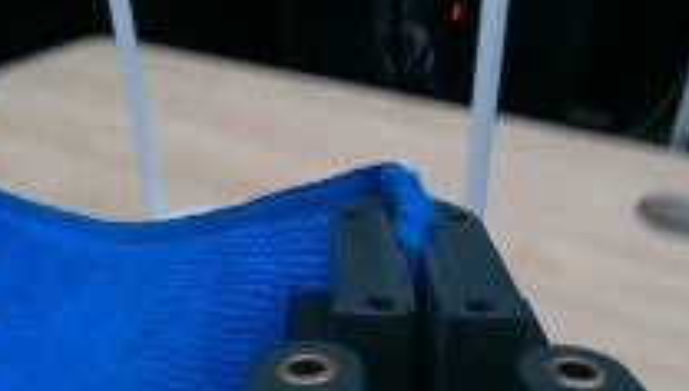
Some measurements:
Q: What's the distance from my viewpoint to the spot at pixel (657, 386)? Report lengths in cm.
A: 28.7 cm.
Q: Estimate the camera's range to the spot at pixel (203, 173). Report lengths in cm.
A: 45.4 cm.
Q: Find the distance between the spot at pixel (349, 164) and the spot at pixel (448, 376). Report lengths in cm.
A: 39.2 cm.
